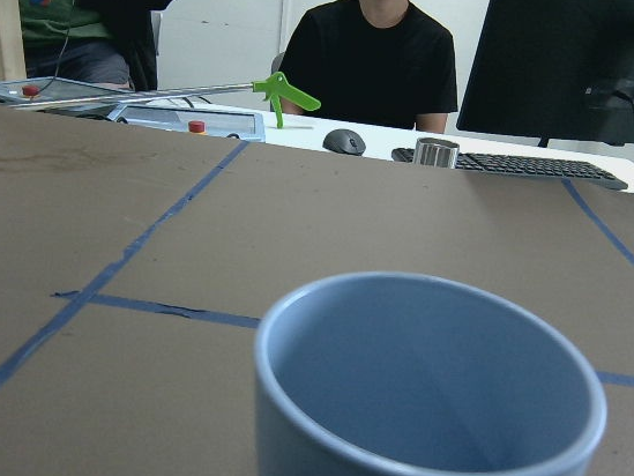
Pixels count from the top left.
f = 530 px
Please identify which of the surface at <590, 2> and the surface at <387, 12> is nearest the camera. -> The surface at <590, 2>
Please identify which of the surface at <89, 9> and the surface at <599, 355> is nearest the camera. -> The surface at <599, 355>
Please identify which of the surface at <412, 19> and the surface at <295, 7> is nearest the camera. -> The surface at <412, 19>
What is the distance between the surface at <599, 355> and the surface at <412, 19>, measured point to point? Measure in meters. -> 1.34 meters
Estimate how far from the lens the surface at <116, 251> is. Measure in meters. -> 0.38 meters
